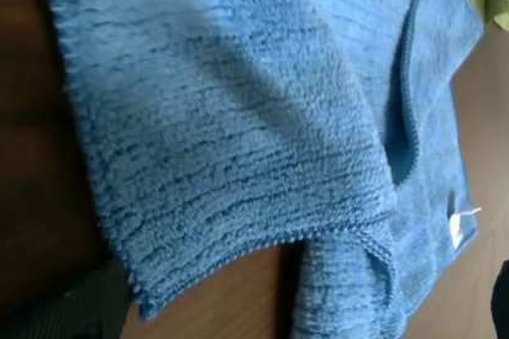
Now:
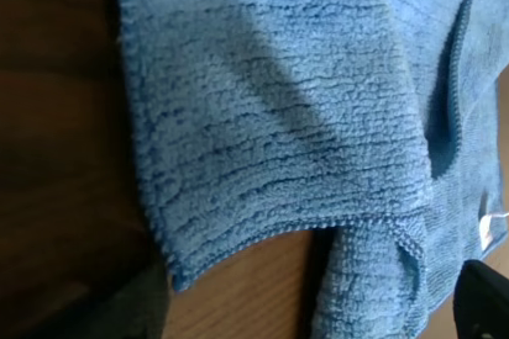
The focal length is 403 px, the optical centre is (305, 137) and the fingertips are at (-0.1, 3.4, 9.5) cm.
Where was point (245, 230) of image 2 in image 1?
[215, 252]
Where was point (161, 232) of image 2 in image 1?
[124, 264]
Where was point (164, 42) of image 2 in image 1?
[112, 86]
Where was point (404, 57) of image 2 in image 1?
[353, 72]
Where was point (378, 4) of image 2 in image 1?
[321, 25]
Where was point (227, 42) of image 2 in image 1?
[177, 77]
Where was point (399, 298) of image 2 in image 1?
[373, 305]
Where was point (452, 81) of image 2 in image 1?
[405, 90]
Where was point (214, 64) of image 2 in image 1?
[165, 99]
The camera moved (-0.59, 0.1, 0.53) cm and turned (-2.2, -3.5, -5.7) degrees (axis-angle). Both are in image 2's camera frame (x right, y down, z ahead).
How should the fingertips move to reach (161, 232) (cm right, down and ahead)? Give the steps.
Same point in image 1: (124, 264)
Lens distortion: small
Without the rotation = (124, 264) rotated by (2.2, 3.5, 5.7) degrees = (144, 228)
Parallax in x = 144 - 161 = -17 px
Pixels from centre = 144 - 305 = -161 px
Depth = (focal length × move right - pixels from centre × move ahead) / parallax = (403 × (-0.59) - (-161) × 0.53) / (-17) = (-237.77 - (-85.33)) / (-17) = -152.44 / (-17) = 9.0 cm
Right of the camera = (x - centre x) × depth / focal length = (161 - 305) × 9.0 / 403 = -3.2 cm
Down from the camera = (y - centre y) × depth / focal length = (232 - 137) × 9.0 / 403 = 2.1 cm
From the fingertips = (right, down, depth) - fingertips = (-3.2, 2.1, 9.0) - (-0.1, 3.4, 9.5) = (-3.1, -1.3, -0.5) cm
Would the fingertips close on that exact spot? maybe
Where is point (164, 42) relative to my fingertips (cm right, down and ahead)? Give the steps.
Same point in image 1: (112, 86)
Lens distortion: small
Without the rotation = (112, 86) rotated by (2.2, 3.5, 5.7) degrees = (147, 54)
Parallax in x = 147 - 164 = -17 px
Pixels from centre = 147 - 305 = -158 px
Depth = (focal length × move right - pixels from centre × move ahead) / parallax = (403 × (-0.59) - (-158) × 0.53) / (-17) = (-237.77 - (-83.74)) / (-17) = -154.03 / (-17) = 9.1 cm
Right of the camera = (x - centre x) × depth / focal length = (164 - 305) × 9.1 / 403 = -3.2 cm
Down from the camera = (y - centre y) × depth / focal length = (42 - 137) × 9.1 / 403 = -2.1 cm
From the fingertips = (right, down, depth) - fingertips = (-3.2, -2.1, 9.1) - (-0.1, 3.4, 9.5) = (-3.1, -5.5, -0.4) cm
Would the fingertips close on that exact spot? no
